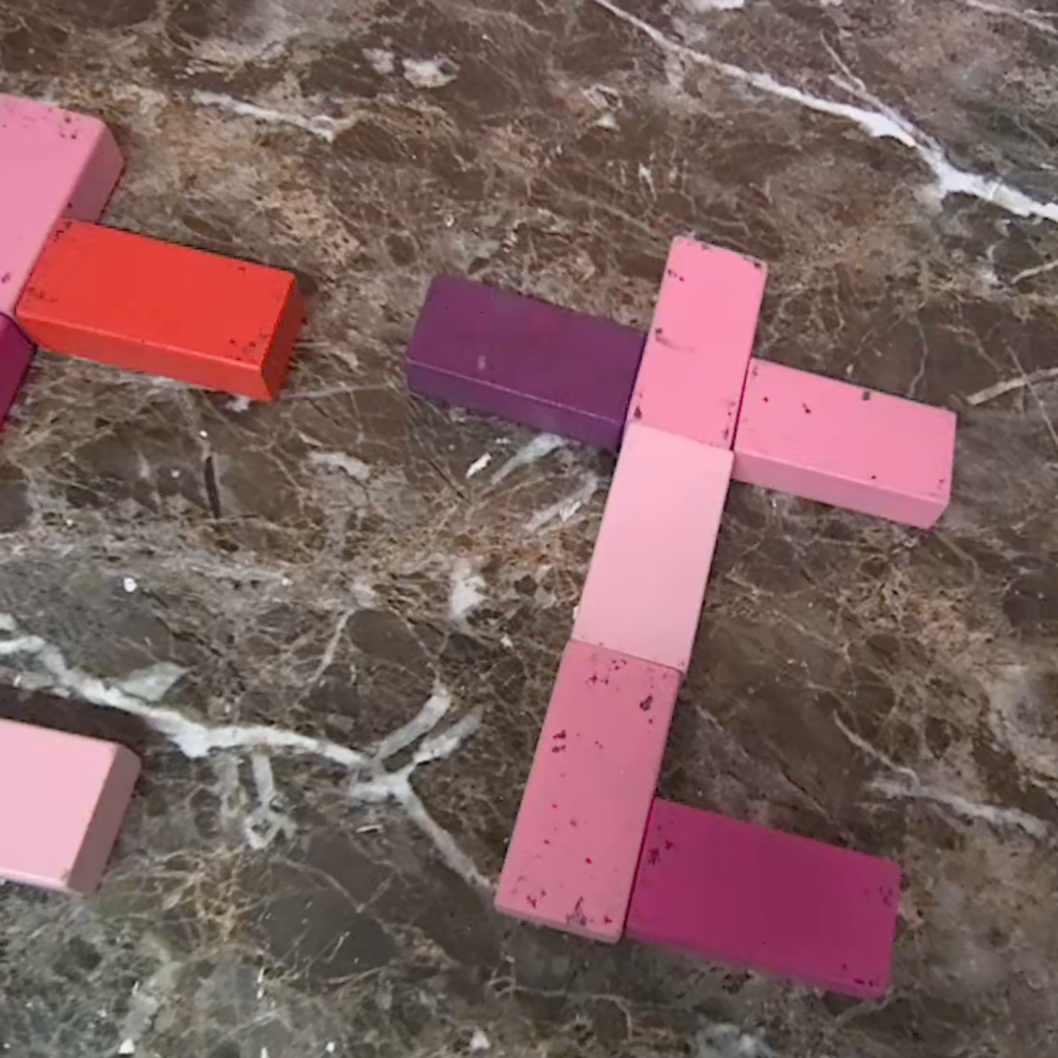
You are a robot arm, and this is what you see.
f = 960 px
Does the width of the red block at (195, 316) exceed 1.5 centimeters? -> yep
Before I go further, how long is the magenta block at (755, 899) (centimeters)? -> 6.0
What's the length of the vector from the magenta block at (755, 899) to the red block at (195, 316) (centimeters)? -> 19.3
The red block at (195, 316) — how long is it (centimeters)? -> 6.6
